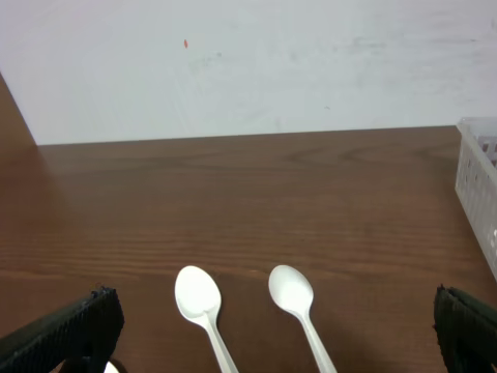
Operator: The gripper tips — how far from the white plastic spoon at (196, 289), in m? Format: JSON
Robot: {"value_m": 0.227}
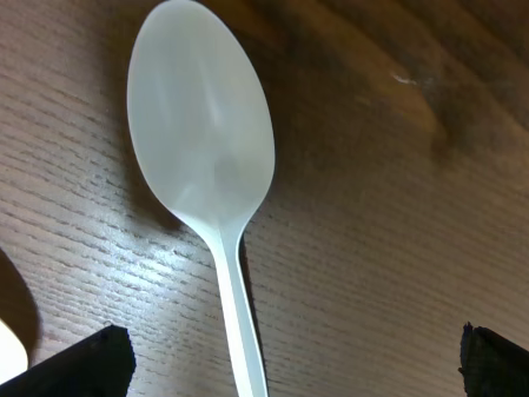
Operator: The gripper tips — how far from the white plastic spoon at (199, 119), in m? Format: JSON
Robot: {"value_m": 0.064}
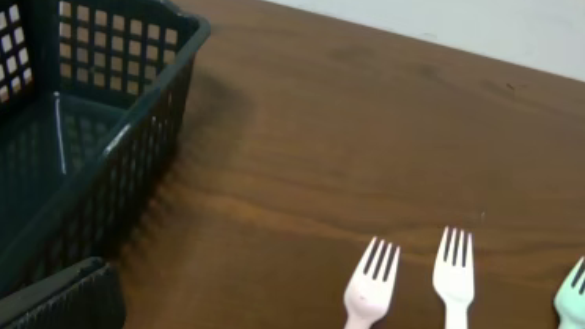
Operator: The gripper tips — how far from the black container at (24, 90), in m? Format: JSON
Robot: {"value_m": 0.335}
